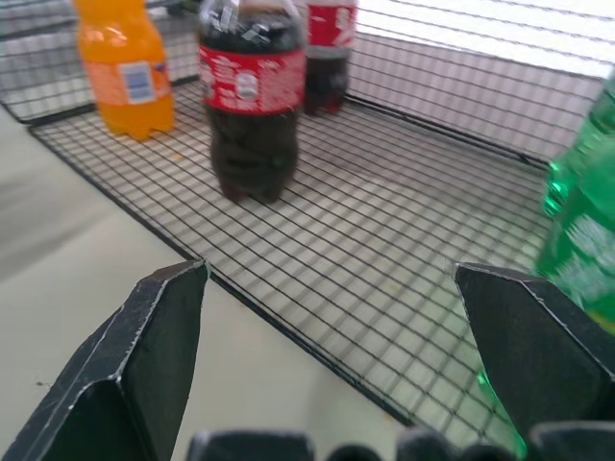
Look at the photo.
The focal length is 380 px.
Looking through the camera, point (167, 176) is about 292 millimetres away.
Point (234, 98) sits 213 millimetres from the camera.
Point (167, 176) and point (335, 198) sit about 131 millimetres from each other.
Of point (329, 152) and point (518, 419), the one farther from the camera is point (329, 152).
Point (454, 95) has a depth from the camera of 396 millimetres.
